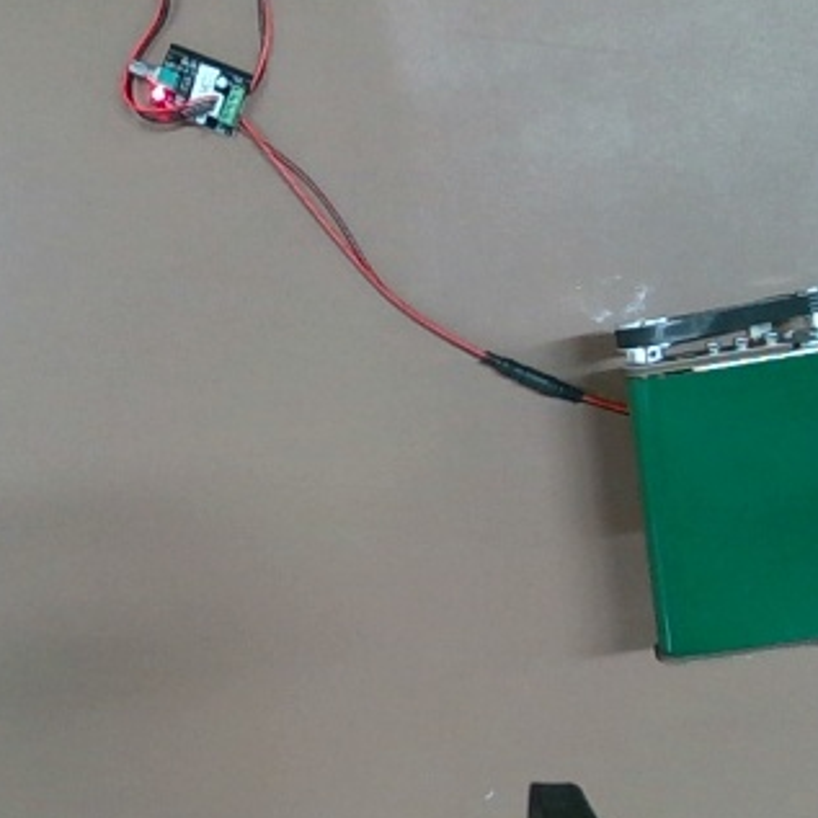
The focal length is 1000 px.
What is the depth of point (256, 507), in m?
0.589
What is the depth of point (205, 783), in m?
0.618
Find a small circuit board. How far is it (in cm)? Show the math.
Location: (194, 78)
Edges: (158, 72), (244, 108)
Size in pixels = sqrt((244 - 158)**2 + (108 - 72)**2) = 93 px
Real size ~ 5.1 cm
Distance from the camera = focal length * real size / size in pixels = 1000 * 5.1 / 93 = 54.8 cm
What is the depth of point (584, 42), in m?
0.541
